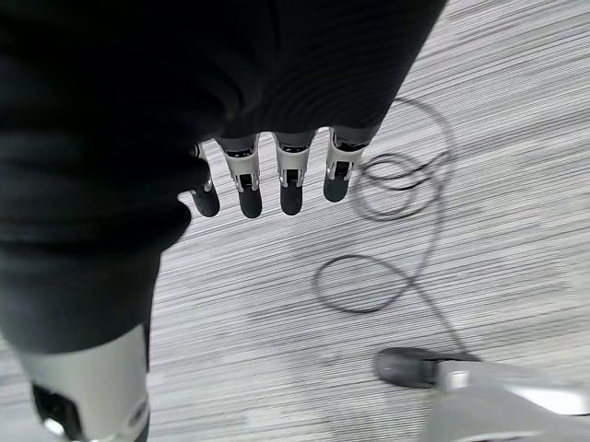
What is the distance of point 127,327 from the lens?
56 mm

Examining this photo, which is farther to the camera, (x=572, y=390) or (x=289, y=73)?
(x=572, y=390)

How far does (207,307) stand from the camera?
699mm

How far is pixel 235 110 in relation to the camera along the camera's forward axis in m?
0.066

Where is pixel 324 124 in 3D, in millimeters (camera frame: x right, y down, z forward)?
(13, -33, 87)

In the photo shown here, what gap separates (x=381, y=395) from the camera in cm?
57.8

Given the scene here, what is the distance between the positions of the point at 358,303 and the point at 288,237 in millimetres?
212

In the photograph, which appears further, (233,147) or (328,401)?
(328,401)

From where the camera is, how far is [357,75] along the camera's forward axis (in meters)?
0.067

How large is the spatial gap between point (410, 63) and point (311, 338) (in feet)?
2.030

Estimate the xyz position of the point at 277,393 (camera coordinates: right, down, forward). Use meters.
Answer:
(-0.006, 0.344, 0.631)

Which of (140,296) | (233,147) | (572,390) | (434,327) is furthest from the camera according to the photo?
(434,327)

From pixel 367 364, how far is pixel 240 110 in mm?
629

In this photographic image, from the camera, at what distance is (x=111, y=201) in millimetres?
47

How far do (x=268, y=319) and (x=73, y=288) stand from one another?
63.7 centimetres

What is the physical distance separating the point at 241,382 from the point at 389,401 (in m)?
0.312

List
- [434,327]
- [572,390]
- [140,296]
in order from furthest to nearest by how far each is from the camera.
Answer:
[434,327] → [572,390] → [140,296]

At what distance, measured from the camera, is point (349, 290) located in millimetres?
625

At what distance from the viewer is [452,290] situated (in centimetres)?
57.5

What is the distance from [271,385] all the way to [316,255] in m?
0.301

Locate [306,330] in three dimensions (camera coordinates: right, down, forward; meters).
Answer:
(0.056, 0.208, 0.635)

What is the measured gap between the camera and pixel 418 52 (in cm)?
6.8

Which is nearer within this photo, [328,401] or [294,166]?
[294,166]
